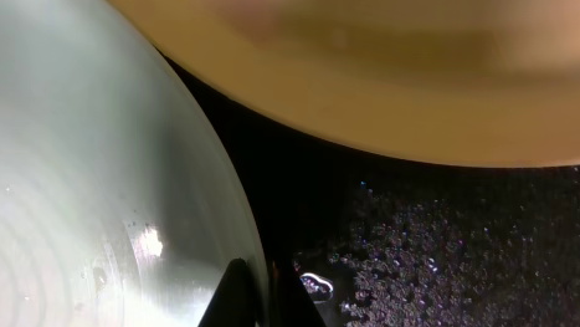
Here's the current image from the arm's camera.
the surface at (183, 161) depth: 0.09 m
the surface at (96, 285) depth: 0.10 m
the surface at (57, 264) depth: 0.10 m
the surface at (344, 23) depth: 0.09 m
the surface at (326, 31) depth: 0.09 m
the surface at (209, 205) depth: 0.10 m
